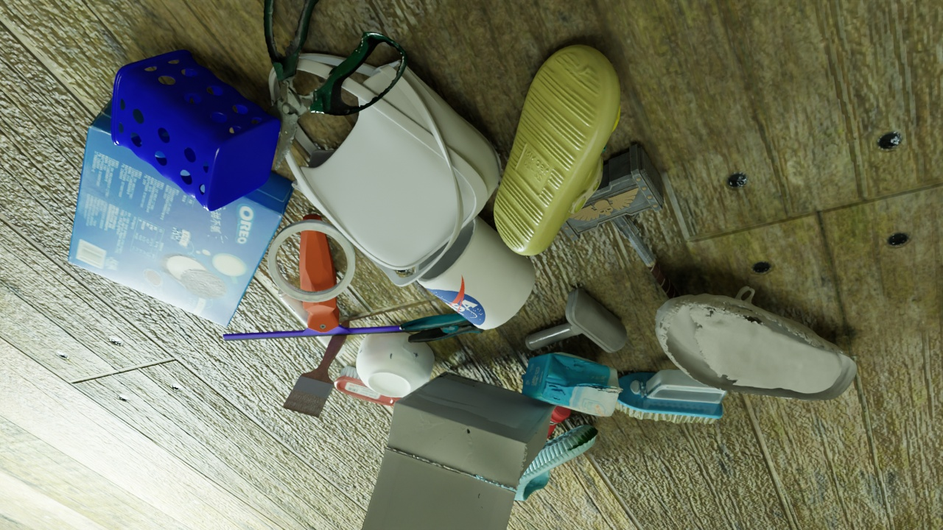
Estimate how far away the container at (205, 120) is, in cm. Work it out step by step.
Edge pixels: (117, 70), (268, 179)
Physical span ≈ 16.5 cm
Span in the image = sqrt((268 - 117)^2 + (179 - 70)^2) = 186 px
Focal length ≈ 680 px
Depth = focal length * physical span / span in the image = 680 * 16.5 / 186 = 60.3 cm
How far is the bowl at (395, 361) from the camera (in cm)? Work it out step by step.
Edge pixels: (355, 363), (434, 363)
Physical span ≈ 10.5 cm
Span in the image = 434 - 355 = 79 px
Depth = focal length * physical span / span in the image = 680 * 10.5 / 79 = 90.4 cm
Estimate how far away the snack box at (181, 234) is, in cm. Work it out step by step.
Edge pixels: (84, 147), (279, 226)
Physical span ≈ 23.3 cm
Span in the image = sqrt((279 - 84)^2 + (226 - 147)^2) = 210 px
Depth = focal length * physical span / span in the image = 680 * 23.3 / 210 = 75.4 cm
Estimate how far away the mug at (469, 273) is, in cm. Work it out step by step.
Edge pixels: (448, 250), (519, 310)
Physical span ≈ 10.0 cm
Span in the image = sqrt((519 - 448)^2 + (310 - 250)^2) = 93 px
Depth = focal length * physical span / span in the image = 680 * 10.0 / 93 = 73.1 cm
